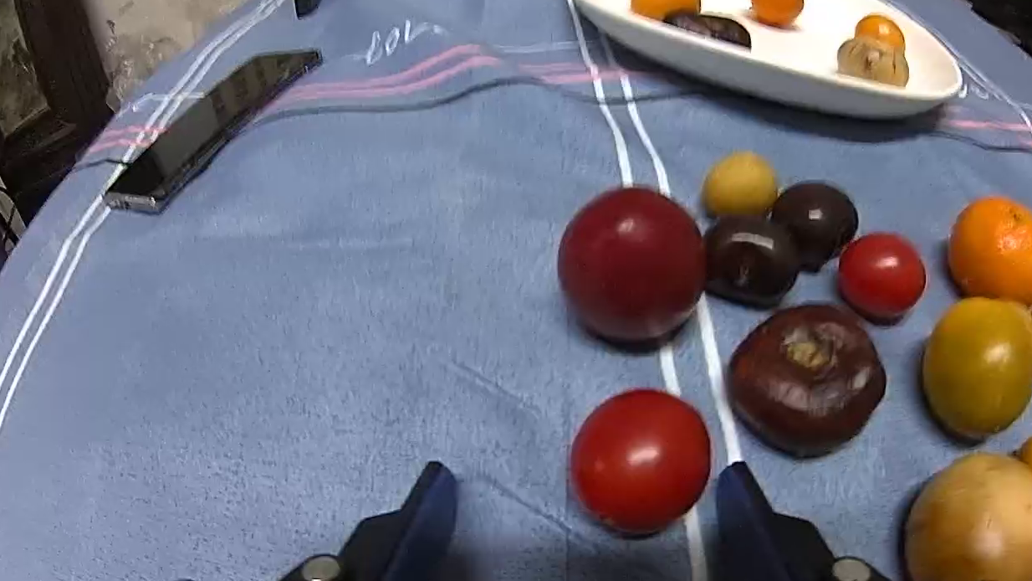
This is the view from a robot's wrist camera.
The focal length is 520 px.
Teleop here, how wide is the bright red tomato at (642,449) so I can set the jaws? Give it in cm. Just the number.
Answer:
3.0
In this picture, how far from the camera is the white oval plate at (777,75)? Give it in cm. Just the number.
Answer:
19.0
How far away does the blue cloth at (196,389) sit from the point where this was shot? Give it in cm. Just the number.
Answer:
13.4
